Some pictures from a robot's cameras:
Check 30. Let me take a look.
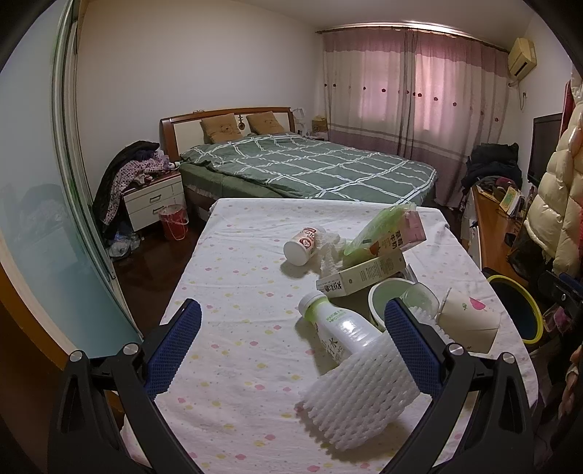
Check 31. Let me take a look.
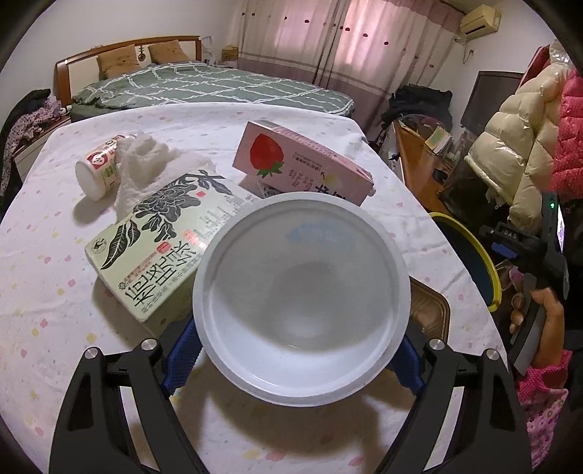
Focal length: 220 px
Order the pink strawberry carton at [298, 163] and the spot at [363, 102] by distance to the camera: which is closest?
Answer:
the pink strawberry carton at [298, 163]
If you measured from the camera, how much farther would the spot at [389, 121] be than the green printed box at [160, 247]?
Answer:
6.2 feet
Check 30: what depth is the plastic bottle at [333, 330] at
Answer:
0.7 feet
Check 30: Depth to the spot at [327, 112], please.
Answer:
10.6 feet
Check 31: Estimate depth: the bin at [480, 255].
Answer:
1.2 feet
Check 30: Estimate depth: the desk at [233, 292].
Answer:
1.1 feet
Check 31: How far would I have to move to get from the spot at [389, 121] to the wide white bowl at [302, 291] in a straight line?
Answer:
8.4 feet
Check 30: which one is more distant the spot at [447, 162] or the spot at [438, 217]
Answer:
the spot at [447, 162]
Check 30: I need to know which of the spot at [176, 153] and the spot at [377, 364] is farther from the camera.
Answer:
the spot at [176, 153]
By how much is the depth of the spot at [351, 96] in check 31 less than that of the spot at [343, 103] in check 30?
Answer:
2.0 feet
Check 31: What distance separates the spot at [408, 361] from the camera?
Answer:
0.2 feet
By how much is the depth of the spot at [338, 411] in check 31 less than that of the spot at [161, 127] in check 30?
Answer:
5.6 feet
